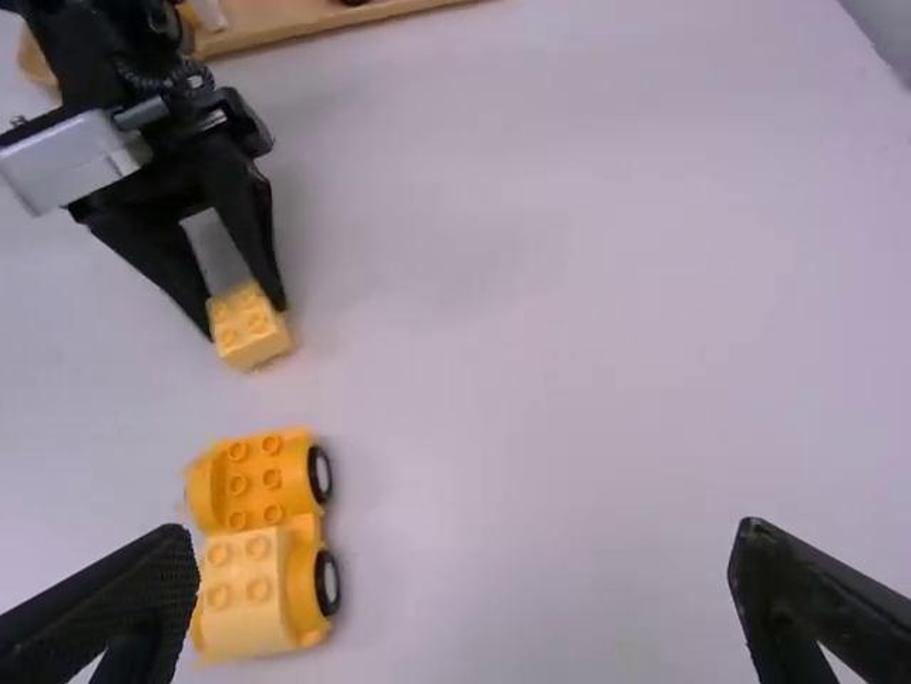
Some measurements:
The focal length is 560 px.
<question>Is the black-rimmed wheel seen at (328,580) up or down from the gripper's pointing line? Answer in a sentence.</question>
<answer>For pointing at the black-rimmed wheel seen at (328,580), the required vertical shift in the tool frame is down.</answer>
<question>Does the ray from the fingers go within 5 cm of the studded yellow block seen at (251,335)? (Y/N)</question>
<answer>N</answer>
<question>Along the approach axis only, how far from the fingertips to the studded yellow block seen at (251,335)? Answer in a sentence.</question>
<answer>Ignoring sideways offset, the studded yellow block seen at (251,335) is ahead of the fingertips along the tool axis by 18.8 cm.</answer>
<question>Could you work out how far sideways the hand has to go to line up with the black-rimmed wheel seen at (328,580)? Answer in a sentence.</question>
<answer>The left/right gap between the gripper fingers and the black-rimmed wheel seen at (328,580) measures 5.7 cm to the left.</answer>
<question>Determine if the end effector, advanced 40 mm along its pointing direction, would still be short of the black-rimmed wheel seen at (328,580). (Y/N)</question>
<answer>Y</answer>
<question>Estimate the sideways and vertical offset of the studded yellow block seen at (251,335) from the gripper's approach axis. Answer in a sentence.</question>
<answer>In the tool frame, pointing the fingers straight at the studded yellow block seen at (251,335) calls for a shift of 10.7 cm to the left and 4.5 cm down.</answer>
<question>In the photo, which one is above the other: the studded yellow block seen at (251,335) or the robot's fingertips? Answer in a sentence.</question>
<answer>The studded yellow block seen at (251,335) appears above the robot's fingertips in the photo.</answer>
